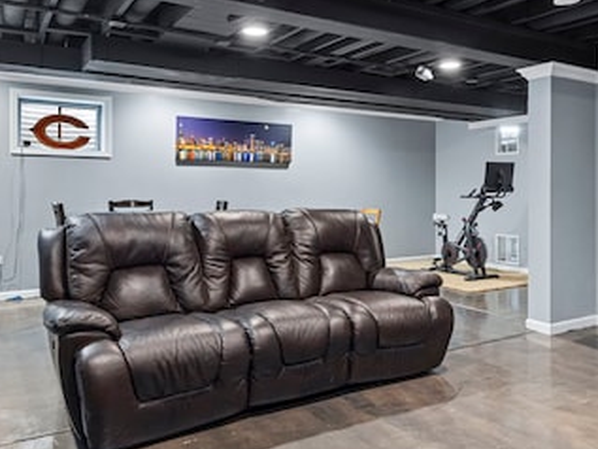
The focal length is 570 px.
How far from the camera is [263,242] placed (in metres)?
3.97

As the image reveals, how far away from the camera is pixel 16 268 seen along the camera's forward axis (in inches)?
265

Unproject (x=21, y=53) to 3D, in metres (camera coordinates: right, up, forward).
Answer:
(-2.68, 1.67, 5.56)

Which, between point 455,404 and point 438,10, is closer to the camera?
point 455,404

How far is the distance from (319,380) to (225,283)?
86 centimetres

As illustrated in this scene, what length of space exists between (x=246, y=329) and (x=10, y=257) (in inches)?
180

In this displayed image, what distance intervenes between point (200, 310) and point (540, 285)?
3.09m

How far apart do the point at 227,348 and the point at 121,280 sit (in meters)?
0.86

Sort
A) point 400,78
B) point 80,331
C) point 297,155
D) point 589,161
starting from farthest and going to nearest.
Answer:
point 297,155, point 400,78, point 589,161, point 80,331

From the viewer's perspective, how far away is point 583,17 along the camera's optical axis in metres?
4.26

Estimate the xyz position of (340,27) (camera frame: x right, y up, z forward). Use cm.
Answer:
(29, 135, 378)

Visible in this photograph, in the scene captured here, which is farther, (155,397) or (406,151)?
(406,151)

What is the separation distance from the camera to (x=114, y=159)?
7.17 meters

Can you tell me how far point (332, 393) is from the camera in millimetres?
3647

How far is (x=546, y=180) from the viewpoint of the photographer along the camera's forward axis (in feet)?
16.1

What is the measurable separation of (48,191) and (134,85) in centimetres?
160

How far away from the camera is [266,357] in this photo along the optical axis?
3.19m

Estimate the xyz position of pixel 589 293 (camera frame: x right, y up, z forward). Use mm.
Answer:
(2704, -632, 5224)

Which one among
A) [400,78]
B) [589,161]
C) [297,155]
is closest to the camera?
[589,161]

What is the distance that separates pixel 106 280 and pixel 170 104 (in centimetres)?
444

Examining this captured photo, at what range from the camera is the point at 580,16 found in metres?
4.22

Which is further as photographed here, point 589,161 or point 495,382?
point 589,161

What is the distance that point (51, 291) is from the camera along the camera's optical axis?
11.0 feet
